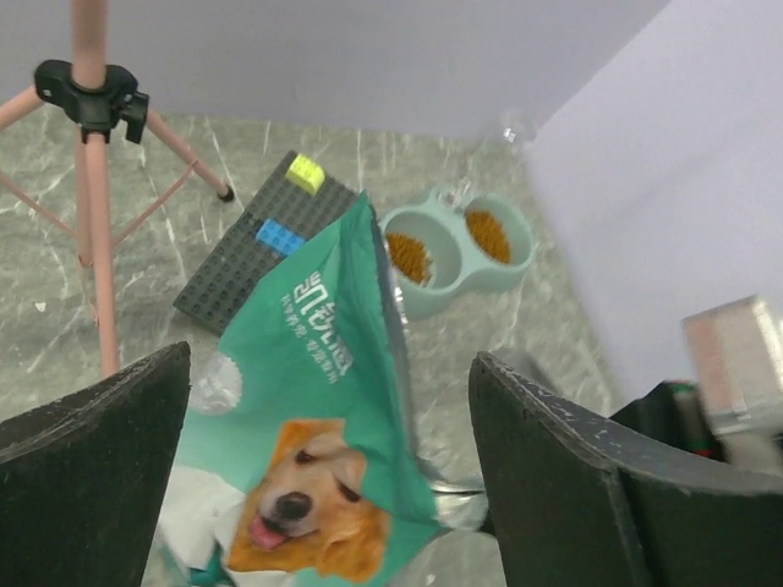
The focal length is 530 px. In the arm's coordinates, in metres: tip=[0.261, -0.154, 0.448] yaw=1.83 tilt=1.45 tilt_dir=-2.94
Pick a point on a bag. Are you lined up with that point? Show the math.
Bag: pixel (296, 538)
Going straight down, the gripper lands at: (139, 534)
Gap right in the image ≈ 0.064 m
Gap up in the image ≈ -0.022 m
Image right, in the arm's axes = (cos(yaw), sin(yaw)) = (cos(1.83), sin(1.83)) = (-0.256, 0.967)
Image up, in the arm's axes = (-sin(yaw), cos(yaw)) = (-0.967, -0.256)
Move = gap right · image right + gap up · image up = 0.064 · (-0.256, 0.967) + (-0.022) · (-0.967, -0.256) = (0.005, 0.068) m
Goal = tip + move = (0.261, -0.154) + (0.005, 0.068) = (0.266, -0.086) m
Length of the move = √(0.005² + 0.068²) = 0.068 m
Lined up (within 0.02 m)? 0.068 ≥ 0.02, so no
